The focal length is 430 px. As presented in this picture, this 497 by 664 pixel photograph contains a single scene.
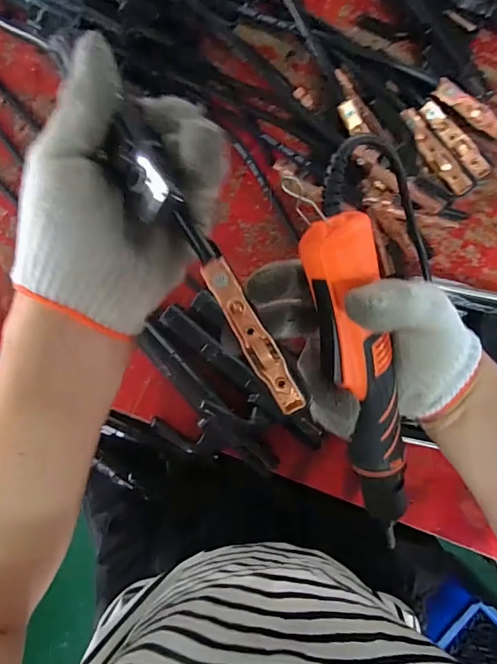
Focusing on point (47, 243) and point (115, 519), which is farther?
point (115, 519)

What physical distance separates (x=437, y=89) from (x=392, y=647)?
474mm

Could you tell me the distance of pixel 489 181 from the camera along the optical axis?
0.465 m

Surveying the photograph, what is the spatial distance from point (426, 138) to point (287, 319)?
25.1 cm

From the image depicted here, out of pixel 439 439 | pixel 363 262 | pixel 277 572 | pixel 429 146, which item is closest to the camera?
pixel 363 262

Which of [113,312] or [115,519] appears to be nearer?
[113,312]

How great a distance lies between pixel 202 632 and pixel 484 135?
0.520 meters

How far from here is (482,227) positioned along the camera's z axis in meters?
0.463

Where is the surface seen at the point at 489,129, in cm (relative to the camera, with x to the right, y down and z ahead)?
(24.9, -20.9, 45.0)

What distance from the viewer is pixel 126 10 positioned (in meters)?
0.437

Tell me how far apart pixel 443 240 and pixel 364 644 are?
36.8 cm

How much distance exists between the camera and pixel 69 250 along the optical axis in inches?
8.47

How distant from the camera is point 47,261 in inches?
8.45

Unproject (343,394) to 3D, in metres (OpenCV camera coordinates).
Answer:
(0.058, 0.038, 0.268)

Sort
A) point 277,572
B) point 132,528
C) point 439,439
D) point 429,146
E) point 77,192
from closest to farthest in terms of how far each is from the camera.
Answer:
point 77,192
point 439,439
point 277,572
point 429,146
point 132,528

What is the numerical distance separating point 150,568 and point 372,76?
548 millimetres

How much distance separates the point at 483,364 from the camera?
0.989 feet

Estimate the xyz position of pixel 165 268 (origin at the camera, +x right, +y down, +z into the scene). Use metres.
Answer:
(-0.046, -0.035, 0.239)

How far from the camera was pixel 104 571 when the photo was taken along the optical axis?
0.485 metres

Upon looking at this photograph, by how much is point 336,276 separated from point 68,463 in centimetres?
19.4

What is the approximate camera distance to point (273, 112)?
0.450 meters

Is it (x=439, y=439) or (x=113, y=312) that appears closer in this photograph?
(x=113, y=312)

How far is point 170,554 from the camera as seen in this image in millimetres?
467
